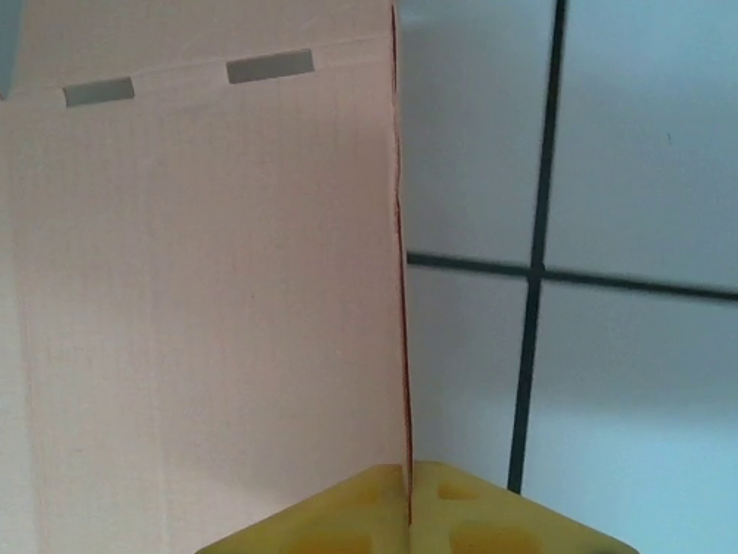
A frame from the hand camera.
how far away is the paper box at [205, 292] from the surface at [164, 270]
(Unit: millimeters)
11 mm

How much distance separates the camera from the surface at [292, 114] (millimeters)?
121 mm

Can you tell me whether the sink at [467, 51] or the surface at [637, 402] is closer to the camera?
no sink in view

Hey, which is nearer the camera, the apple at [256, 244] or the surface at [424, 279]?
not in the image

